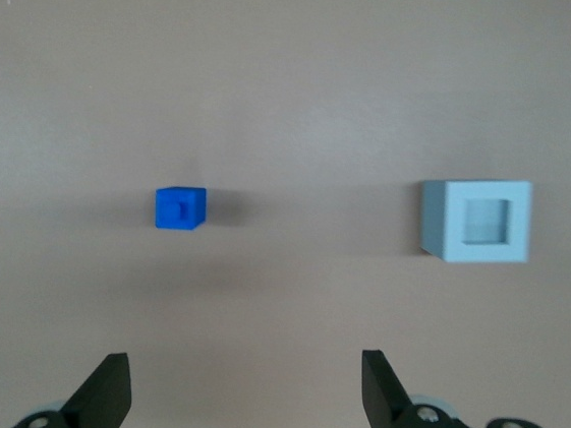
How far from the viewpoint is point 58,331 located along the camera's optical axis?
537 millimetres

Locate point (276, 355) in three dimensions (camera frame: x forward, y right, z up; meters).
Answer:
(0.540, -0.013, -0.195)

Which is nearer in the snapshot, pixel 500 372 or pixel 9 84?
pixel 9 84

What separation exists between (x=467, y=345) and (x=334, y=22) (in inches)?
18.12

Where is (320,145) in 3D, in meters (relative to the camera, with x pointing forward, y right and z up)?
(0.506, 0.044, 0.088)

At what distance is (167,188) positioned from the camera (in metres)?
0.480

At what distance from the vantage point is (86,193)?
20.22 inches

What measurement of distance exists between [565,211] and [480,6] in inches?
11.16

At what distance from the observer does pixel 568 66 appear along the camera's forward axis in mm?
494

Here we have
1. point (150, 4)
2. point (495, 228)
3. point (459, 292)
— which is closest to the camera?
point (495, 228)

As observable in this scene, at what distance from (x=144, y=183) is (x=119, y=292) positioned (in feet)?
0.507

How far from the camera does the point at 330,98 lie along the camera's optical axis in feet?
1.636

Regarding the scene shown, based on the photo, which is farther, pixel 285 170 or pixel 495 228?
pixel 285 170

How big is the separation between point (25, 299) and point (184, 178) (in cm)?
28.4

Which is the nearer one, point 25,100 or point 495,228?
point 495,228

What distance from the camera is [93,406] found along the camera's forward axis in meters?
0.110

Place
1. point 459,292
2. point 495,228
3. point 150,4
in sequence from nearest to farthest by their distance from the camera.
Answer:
point 495,228 → point 150,4 → point 459,292

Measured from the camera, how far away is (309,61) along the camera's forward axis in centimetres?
49.3

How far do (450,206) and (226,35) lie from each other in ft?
1.116

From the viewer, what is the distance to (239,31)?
0.489 metres

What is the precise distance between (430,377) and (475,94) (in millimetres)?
383

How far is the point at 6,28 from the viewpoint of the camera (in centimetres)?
48.8

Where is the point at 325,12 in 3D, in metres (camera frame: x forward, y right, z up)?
(0.486, 0.049, 0.251)
